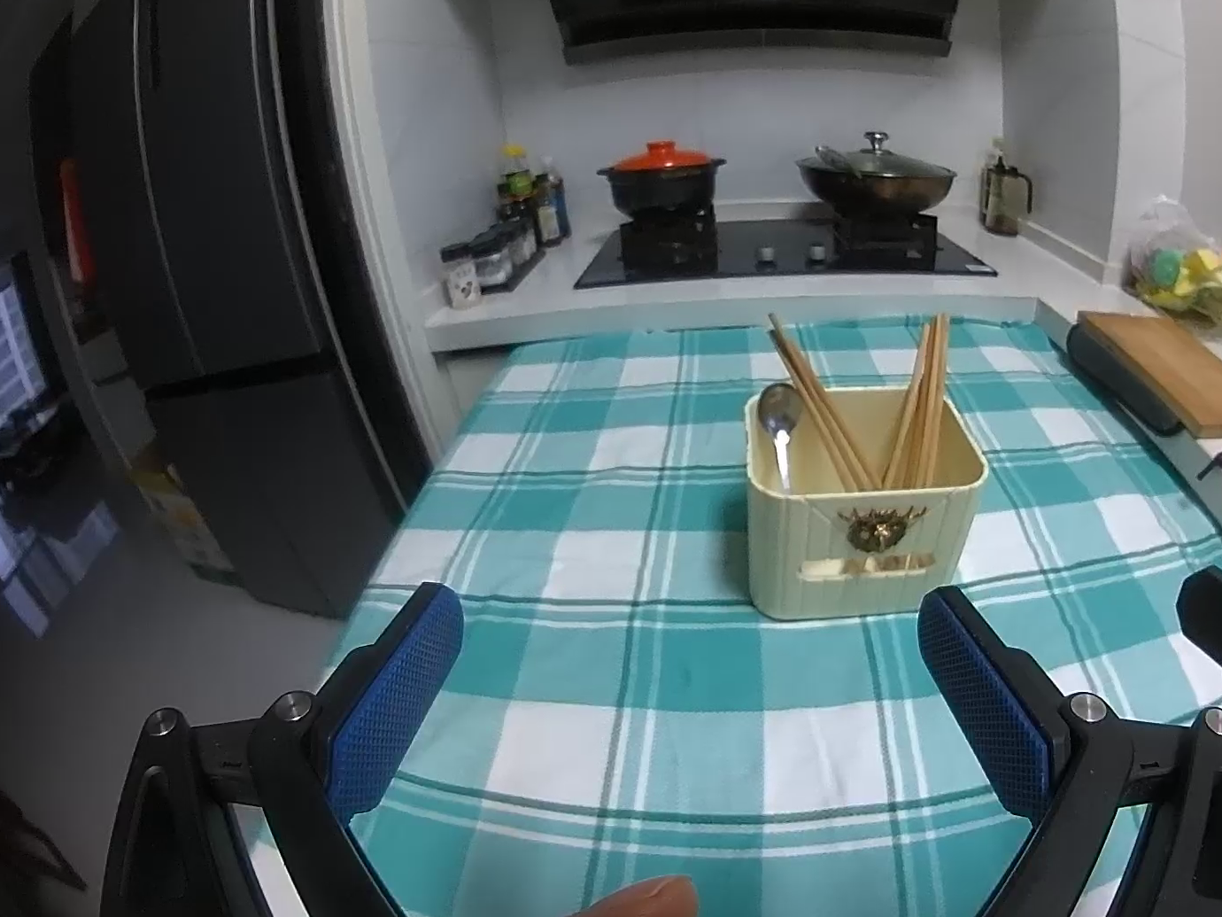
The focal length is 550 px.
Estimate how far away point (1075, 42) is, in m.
0.667
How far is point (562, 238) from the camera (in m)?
1.243
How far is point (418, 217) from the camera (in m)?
0.797
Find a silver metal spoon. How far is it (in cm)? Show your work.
Position in the image: (782, 404)
Edges: (780, 383), (780, 479)
Size in the image = 479 - 383 = 96 px
Actual size ≈ 7.5 cm
Depth = focal length × actual size / size in the image = 550 × 7.5 / 96 = 43.0 cm
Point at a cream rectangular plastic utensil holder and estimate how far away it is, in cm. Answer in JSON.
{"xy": [807, 564], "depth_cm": 35.5}
